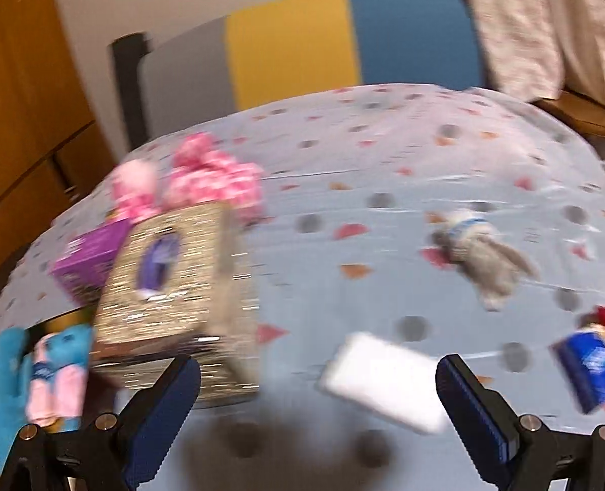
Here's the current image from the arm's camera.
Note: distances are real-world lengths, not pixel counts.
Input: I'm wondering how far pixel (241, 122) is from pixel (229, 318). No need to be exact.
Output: Approx. 62 centimeters.
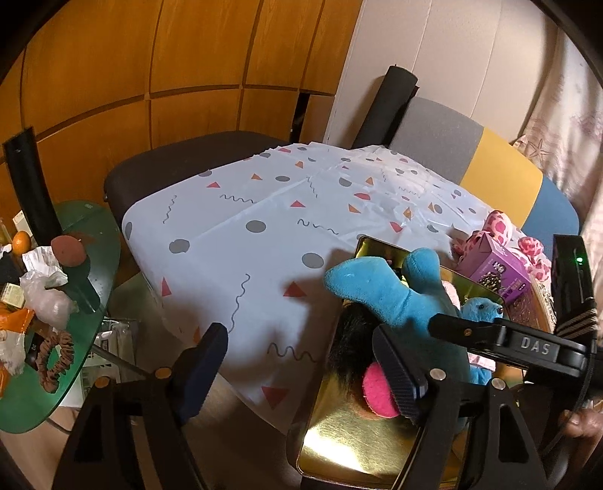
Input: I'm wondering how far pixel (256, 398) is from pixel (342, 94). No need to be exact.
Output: Approx. 158 centimeters.
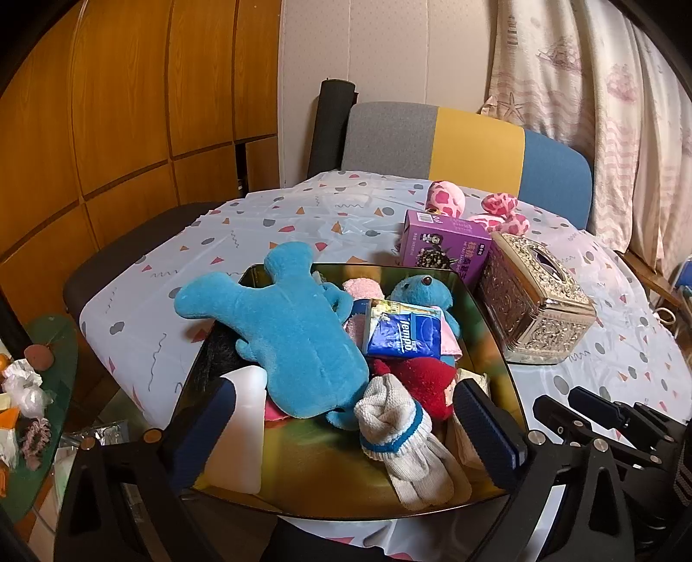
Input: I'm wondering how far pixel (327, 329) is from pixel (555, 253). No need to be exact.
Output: Approx. 67 centimeters.
